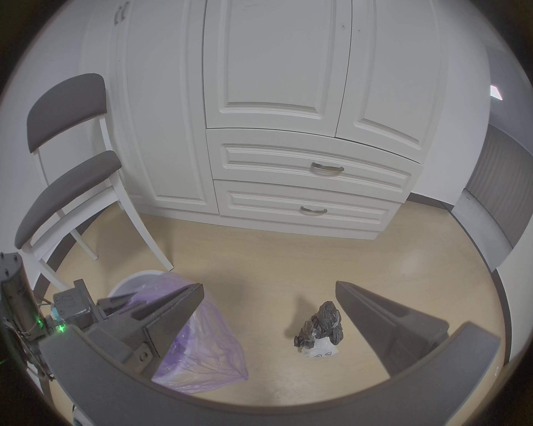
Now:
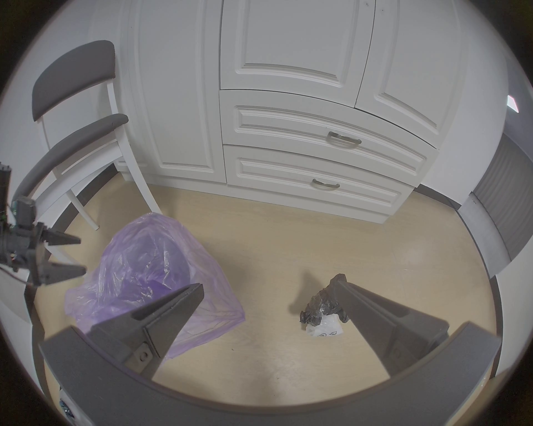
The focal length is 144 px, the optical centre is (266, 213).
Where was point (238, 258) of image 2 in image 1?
[233, 287]
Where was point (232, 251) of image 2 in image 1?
[228, 281]
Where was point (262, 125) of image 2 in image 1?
[248, 161]
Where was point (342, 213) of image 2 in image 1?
[333, 234]
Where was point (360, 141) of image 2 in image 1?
[342, 169]
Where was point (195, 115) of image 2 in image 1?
[185, 152]
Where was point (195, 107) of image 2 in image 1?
[184, 144]
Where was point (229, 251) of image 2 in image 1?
[224, 280]
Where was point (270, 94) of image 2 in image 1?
[253, 132]
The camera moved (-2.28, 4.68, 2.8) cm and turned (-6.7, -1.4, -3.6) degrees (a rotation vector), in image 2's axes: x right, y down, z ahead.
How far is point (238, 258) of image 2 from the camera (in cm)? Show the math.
Match in image 1: (233, 287)
Lens distortion: too large to triangulate
Estimated depth: about 46.8 cm
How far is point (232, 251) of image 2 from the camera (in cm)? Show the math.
Match in image 1: (228, 281)
Lens distortion: small
Corrected for the turn = (228, 281) rotated by (6.7, 1.4, 3.6) degrees = (230, 259)
Parallax in y = 259 - 251 = 8 px, too small to triangulate
Estimated depth: about 48.2 cm
